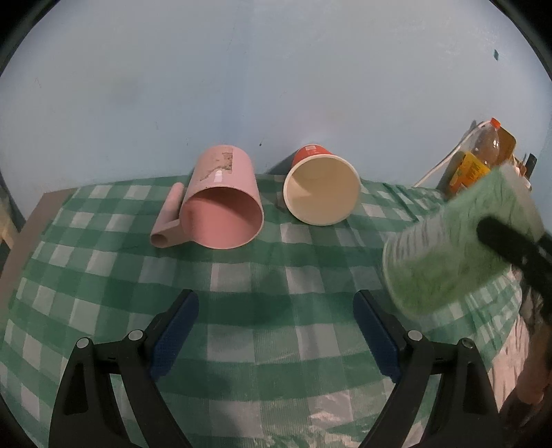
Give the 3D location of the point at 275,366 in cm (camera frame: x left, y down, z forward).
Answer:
(-0.1, 10.0, 13.5)

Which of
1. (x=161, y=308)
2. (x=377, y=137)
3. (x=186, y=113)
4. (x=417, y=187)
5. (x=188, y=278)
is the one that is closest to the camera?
(x=161, y=308)

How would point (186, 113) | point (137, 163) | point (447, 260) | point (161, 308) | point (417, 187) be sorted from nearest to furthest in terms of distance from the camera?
point (447, 260) < point (161, 308) < point (186, 113) < point (137, 163) < point (417, 187)

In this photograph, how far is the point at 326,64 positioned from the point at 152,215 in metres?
0.289

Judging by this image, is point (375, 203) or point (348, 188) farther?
point (375, 203)

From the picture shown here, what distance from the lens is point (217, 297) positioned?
16.7 centimetres

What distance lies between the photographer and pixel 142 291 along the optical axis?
154mm

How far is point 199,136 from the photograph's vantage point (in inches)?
9.83

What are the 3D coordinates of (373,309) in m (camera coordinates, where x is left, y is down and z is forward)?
(-0.047, 0.037, 0.088)

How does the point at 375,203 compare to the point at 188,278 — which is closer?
the point at 188,278

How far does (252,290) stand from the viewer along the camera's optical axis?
7.01 inches

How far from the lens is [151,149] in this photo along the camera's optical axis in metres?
0.240

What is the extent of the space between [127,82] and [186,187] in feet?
0.550

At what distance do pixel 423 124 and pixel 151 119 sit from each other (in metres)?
0.452

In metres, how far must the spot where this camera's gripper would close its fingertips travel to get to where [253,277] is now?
0.061

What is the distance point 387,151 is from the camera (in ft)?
1.075

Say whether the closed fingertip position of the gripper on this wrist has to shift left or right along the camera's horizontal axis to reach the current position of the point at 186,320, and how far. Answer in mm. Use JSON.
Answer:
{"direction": "left", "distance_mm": 42}

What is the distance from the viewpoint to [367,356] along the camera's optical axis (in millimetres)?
146

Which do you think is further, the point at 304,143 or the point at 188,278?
the point at 304,143

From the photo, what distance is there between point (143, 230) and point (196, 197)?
2.78 inches

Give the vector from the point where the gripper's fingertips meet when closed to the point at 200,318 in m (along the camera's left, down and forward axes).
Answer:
(0.058, 0.034, 0.021)

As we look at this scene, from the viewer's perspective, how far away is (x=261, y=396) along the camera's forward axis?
116 millimetres

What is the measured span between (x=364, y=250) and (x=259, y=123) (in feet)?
0.693

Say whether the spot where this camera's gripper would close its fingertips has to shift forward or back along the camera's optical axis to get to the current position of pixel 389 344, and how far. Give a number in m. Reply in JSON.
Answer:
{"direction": "back", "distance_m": 0.064}

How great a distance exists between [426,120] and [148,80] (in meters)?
0.457

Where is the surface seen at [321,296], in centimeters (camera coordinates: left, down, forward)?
(-4.3, 5.9, 18.5)

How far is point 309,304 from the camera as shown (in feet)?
0.581
